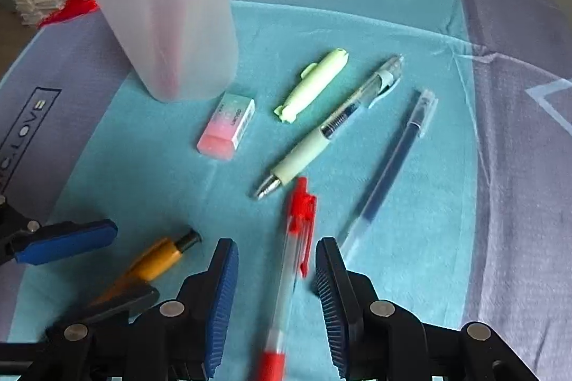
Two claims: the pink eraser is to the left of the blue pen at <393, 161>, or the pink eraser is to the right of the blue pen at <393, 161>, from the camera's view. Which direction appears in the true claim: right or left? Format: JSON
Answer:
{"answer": "left"}
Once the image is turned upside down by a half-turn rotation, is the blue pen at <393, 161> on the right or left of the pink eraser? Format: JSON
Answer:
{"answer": "left"}
